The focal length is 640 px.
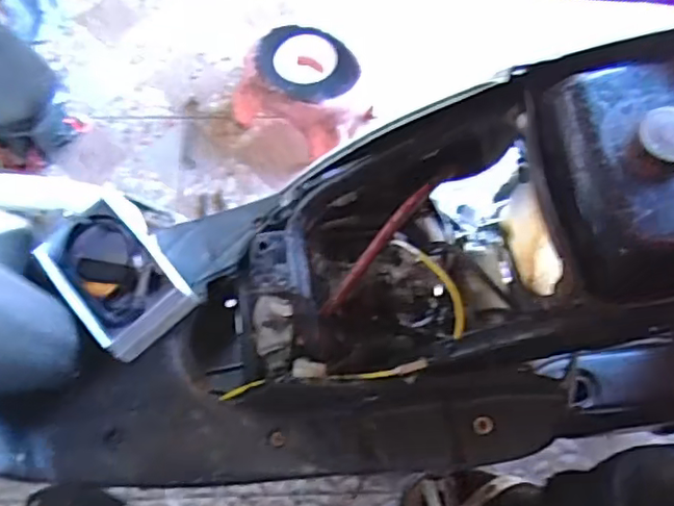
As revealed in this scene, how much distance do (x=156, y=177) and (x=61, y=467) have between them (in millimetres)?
701

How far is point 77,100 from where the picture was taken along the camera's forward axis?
1.482 m

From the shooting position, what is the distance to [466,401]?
2.399 feet

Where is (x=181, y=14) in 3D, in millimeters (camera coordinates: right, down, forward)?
(-422, -648, 1711)

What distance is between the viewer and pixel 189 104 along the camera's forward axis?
149.1 centimetres

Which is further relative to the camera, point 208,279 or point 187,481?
point 208,279

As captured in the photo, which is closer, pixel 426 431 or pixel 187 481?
pixel 426 431

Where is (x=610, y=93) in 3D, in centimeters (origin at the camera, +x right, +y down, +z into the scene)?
(25.2, -14.7, 59.8)

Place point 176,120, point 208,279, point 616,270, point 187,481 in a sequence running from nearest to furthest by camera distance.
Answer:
point 616,270, point 187,481, point 208,279, point 176,120

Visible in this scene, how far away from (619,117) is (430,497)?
0.547 metres

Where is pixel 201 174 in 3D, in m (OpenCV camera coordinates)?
(-0.303, -0.175, 1.407)

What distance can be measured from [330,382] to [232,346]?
399mm

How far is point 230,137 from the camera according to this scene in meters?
1.485

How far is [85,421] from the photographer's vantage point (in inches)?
35.75

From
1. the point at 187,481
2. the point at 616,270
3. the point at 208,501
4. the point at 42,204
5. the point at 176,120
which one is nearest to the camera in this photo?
the point at 616,270

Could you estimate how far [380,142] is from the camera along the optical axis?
735 mm

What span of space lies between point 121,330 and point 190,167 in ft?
1.936

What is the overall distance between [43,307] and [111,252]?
151 millimetres

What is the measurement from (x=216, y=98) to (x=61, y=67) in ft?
1.255

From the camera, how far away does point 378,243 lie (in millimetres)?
719

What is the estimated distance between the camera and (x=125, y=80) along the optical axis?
151.4cm

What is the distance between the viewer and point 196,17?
1733mm
